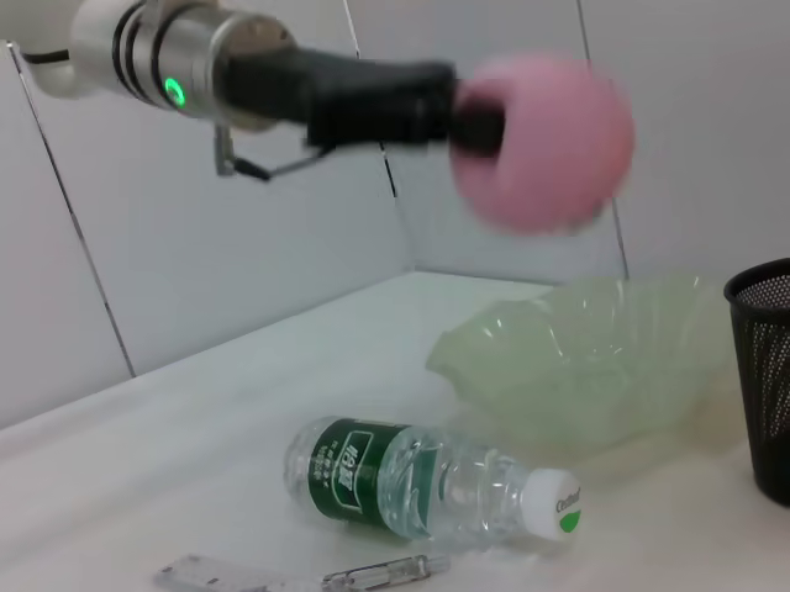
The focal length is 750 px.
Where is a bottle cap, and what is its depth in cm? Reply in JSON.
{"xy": [552, 492], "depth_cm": 34.6}
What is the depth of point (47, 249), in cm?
85.1
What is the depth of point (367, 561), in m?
0.410
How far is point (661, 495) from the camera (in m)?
0.403
